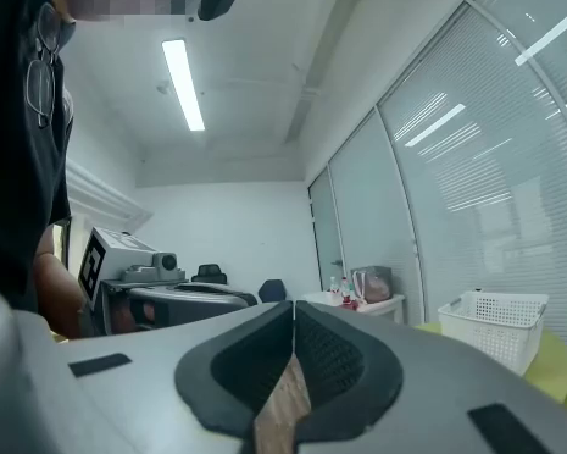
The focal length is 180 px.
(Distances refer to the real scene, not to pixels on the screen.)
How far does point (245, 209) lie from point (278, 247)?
832 millimetres

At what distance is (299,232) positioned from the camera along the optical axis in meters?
3.080

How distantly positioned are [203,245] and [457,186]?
3.135 m

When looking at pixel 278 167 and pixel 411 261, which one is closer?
pixel 411 261

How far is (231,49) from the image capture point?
154.8 cm

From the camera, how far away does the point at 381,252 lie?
4.939ft

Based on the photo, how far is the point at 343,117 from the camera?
1.805m

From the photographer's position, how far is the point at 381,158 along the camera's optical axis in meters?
1.363

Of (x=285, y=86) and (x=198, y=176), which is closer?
(x=285, y=86)

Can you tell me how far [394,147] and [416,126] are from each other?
0.796ft

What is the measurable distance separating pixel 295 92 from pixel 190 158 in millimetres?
2182

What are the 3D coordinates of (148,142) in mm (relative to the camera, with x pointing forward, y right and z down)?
(2769, -2524, -1497)

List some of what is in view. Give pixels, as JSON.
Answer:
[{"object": "basket", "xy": [498, 327]}]

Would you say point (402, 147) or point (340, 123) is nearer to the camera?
point (402, 147)

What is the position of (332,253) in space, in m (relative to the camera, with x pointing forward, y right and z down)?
(2.505, 0.674, 0.372)

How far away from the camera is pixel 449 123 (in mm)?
740

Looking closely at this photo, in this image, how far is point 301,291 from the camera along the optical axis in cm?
292.9

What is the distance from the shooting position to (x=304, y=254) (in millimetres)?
3029
